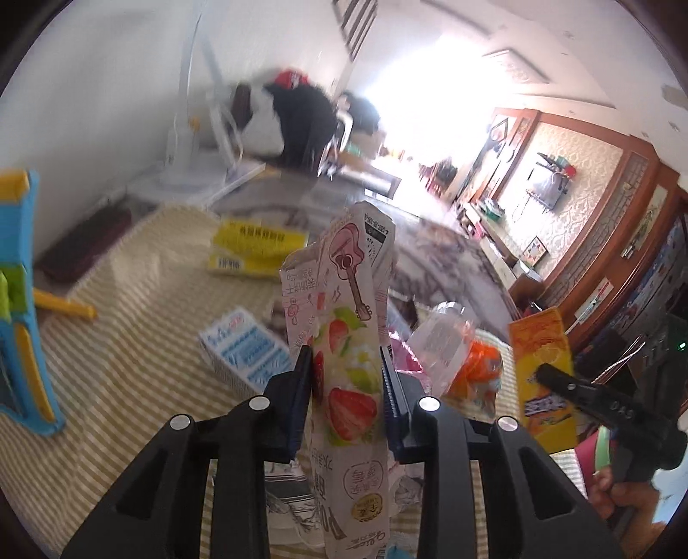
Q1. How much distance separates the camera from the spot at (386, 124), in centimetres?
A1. 316.1 centimetres.

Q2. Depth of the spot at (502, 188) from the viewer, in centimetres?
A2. 337.1 centimetres.

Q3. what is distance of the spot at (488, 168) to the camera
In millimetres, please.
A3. 3774 millimetres.

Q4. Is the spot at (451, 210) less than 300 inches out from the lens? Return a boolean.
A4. True

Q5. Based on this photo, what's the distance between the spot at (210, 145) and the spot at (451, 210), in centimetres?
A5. 438.9 centimetres.

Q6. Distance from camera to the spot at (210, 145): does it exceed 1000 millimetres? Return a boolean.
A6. False

